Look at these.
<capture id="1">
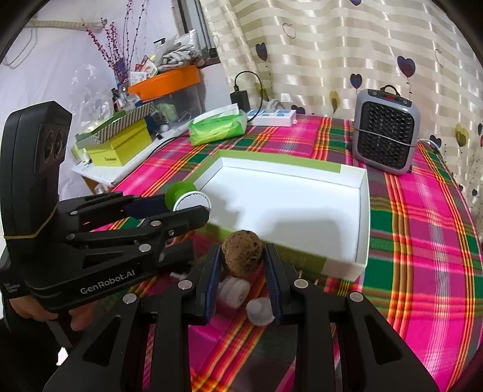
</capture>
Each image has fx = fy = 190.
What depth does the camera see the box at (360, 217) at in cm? Approximately 19.2 cm.
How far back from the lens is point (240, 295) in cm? Approximately 14.5 cm.
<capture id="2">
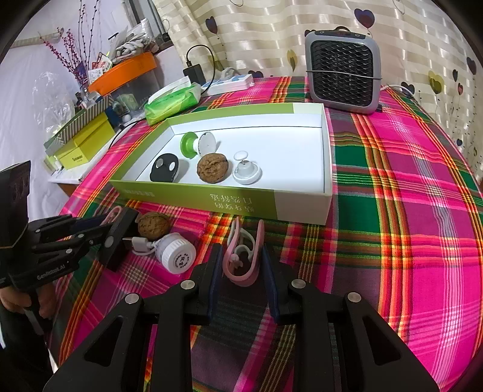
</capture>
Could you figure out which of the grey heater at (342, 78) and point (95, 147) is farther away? Point (95, 147).
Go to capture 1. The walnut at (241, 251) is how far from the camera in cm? Approximately 10.5 cm.
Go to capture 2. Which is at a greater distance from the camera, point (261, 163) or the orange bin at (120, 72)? The orange bin at (120, 72).
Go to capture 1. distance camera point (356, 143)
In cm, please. Approximately 25.9 cm.
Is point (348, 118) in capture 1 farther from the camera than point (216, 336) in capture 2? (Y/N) Y.
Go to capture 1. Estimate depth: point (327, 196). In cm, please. Approximately 23.4 cm.
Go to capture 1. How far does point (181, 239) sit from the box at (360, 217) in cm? Approximately 22.5 cm.
